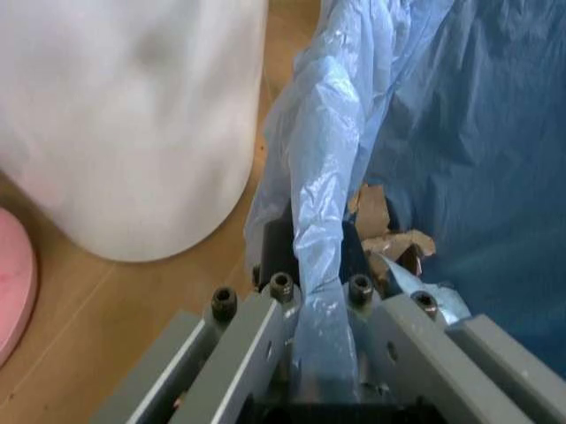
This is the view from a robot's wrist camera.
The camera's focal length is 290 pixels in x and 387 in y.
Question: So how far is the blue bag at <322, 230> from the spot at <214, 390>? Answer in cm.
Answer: about 5.2 cm

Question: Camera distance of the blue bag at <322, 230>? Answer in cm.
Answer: about 9.9 cm

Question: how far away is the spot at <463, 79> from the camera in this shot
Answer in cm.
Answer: about 18.4 cm

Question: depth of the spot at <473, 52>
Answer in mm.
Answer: about 175 mm

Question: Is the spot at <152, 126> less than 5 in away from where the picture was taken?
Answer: no

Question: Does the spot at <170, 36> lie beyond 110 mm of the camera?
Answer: yes

